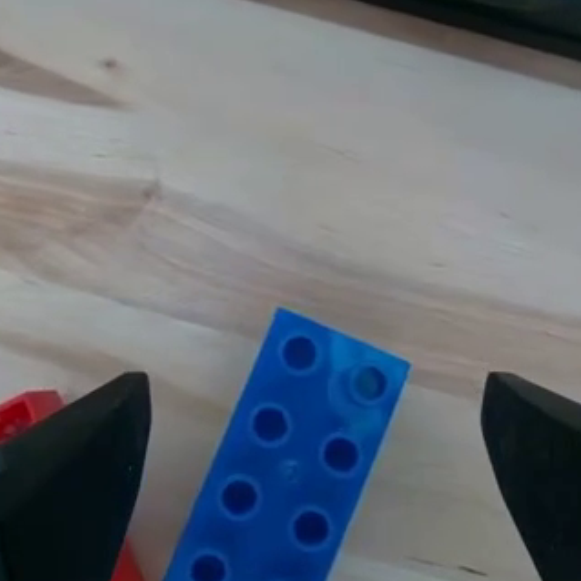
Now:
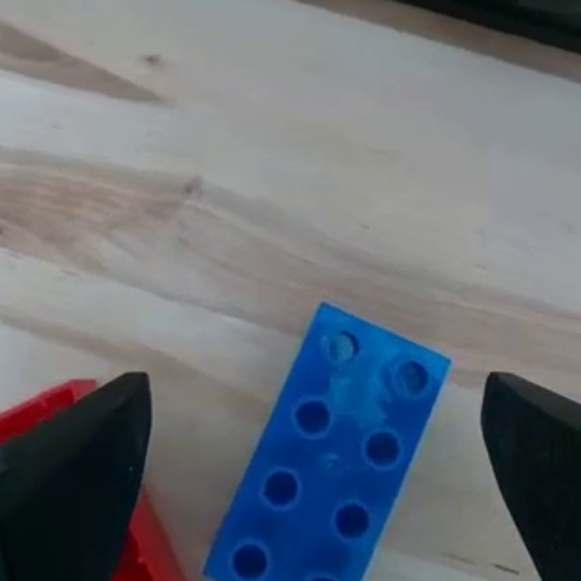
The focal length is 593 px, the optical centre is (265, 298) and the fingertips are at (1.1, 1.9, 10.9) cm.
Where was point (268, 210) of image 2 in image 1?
[229, 214]
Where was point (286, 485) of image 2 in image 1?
[245, 494]
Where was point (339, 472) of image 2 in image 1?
[298, 479]
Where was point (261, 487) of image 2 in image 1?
[219, 496]
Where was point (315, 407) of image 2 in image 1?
[272, 413]
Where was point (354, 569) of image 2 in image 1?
[314, 576]
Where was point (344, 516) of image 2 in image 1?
[302, 523]
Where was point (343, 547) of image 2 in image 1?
[303, 555]
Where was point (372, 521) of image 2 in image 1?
[332, 528]
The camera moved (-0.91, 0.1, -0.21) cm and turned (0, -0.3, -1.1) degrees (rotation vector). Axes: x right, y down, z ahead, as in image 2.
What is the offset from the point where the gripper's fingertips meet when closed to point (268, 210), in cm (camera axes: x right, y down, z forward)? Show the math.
Match in image 1: (229, 214)
Lens distortion: small
With the camera's turn undone = (229, 214) rotated by (0, 0.3, 1.1) degrees = (234, 213)
Disparity in x = 234 - 268 = -34 px
Pixels from centre = 234 - 265 = -31 px
Depth = (focal length × move right - pixels from centre × move ahead) / disparity = (593 × (-0.91) - (-31) × (-0.21)) / (-34) = (-539.63 - 6.51) / (-34) = -546.14 / (-34) = 16.1 cm
Right of the camera = (x - centre x) × depth / focal length = (268 - 265) × 16.1 / 593 = 0.1 cm
Down from the camera = (y - centre y) × depth / focal length = (210 - 298) × 16.1 / 593 = -2.4 cm
Offset = (right, down, depth) - fingertips = (0.1, -2.4, 16.1) - (1.1, 1.9, 10.9) = (-1.0, -4.3, 5.2) cm
If I closed now, would that point be between the fingertips? no
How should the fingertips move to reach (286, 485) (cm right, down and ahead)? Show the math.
Match in image 1: (245, 494)
Lens distortion: small
With the camera's turn undone = (245, 494) rotated by (0, 0.3, 1.1) degrees = (244, 494)
Disparity in x = 244 - 286 = -42 px
Pixels from centre = 244 - 265 = -21 px
Depth = (focal length × move right - pixels from centre × move ahead) / disparity = (593 × (-0.91) - (-21) × (-0.21)) / (-42) = (-539.63 - 4.41) / (-42) = -544.04 / (-42) = 13.0 cm
Right of the camera = (x - centre x) × depth / focal length = (286 - 265) × 13.0 / 593 = 0.5 cm
Down from the camera = (y - centre y) × depth / focal length = (485 - 298) × 13.0 / 593 = 4.1 cm
Offset = (right, down, depth) - fingertips = (0.5, 4.1, 13.0) - (1.1, 1.9, 10.9) = (-0.6, 2.2, 2.1) cm
If I closed now, would that point be between the fingertips? no
